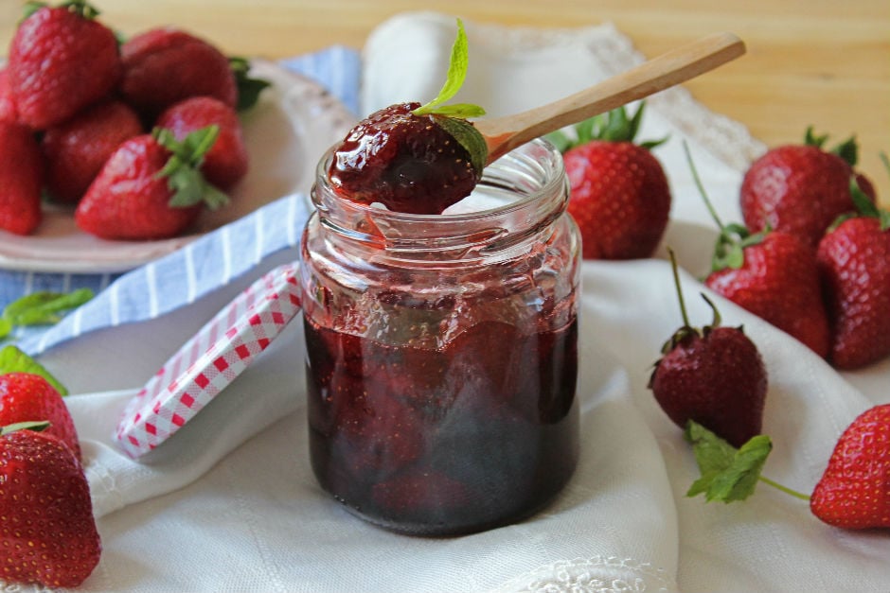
> does the glass jar seen at [445, 350] sit further than 1000 millimetres away from the lens
1: No
2: Yes
1
> How far back is the red strawberry seen at [771, 279] relative to the mint sprig seen at [453, 83], as seen by the camera?
1: 147 millimetres
2: 99 millimetres
2
> Ranking the wooden spoon and the spot at [877, 157] by distance from the camera, which comes out farther?
1: the spot at [877, 157]
2: the wooden spoon
1
> What depth does the camera see the red and white checkered lid seen at [209, 360] at?
1: 245 millimetres
2: 482 millimetres
3: 344 millimetres
2
